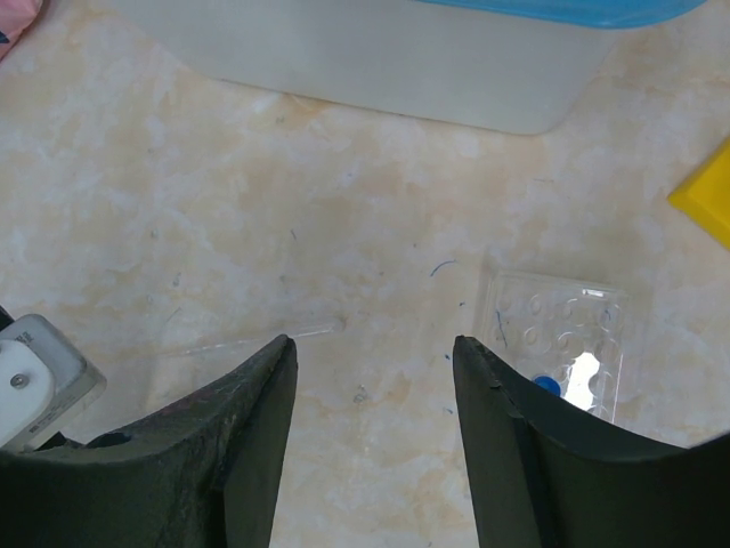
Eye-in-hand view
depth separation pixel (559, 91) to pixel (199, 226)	0.11 m
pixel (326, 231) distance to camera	0.34 m
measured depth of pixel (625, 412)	0.29 m
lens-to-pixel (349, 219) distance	0.34 m
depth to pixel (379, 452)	0.32 m
